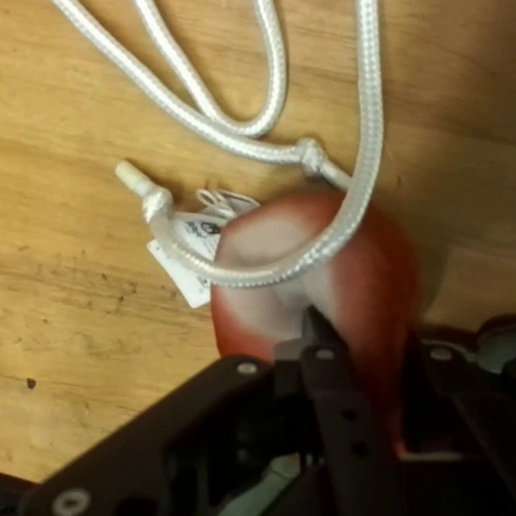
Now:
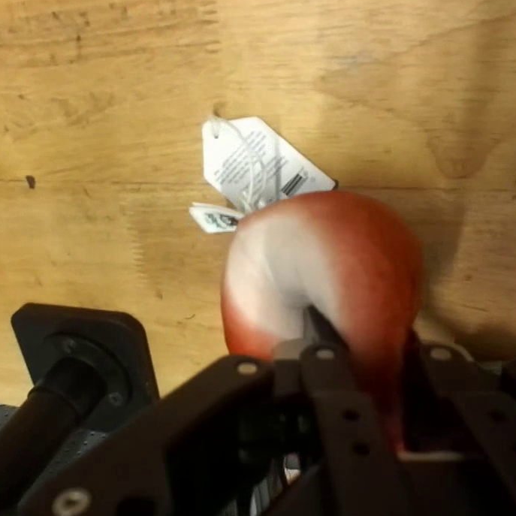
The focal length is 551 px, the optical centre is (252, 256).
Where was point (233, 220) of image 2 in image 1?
hidden
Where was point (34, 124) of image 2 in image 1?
[51, 344]
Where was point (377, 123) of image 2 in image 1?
hidden
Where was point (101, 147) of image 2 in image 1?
[114, 378]
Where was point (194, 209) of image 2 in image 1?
hidden
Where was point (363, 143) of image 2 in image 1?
hidden
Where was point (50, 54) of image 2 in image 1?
[88, 301]
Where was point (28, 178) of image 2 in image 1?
[29, 380]
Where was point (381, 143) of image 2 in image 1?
hidden
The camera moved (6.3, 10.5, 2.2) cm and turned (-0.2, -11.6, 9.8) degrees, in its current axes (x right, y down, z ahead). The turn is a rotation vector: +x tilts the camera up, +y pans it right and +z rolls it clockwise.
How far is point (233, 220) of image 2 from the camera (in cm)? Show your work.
Same point in image 1: hidden, so can't triangulate
Depth ≈ 22.9 cm
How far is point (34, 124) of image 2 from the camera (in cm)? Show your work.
Same point in image 1: (51, 344)
Lens distortion: small
With the camera's turn undone = (51, 344) rotated by (0.2, 11.6, -9.8) degrees = (186, 360)
Shift in y = 360 - 124 = 236 px
Pixels from centre = 360 - 256 = 104 px
Depth = (focal length · move down - pixels from centre · move ahead) / shift = (551 · 10.5 - 104 · 2.2) / 236 = (5785.5 - 228.8) / 236 = 5556.7 / 236 = 23.5 cm
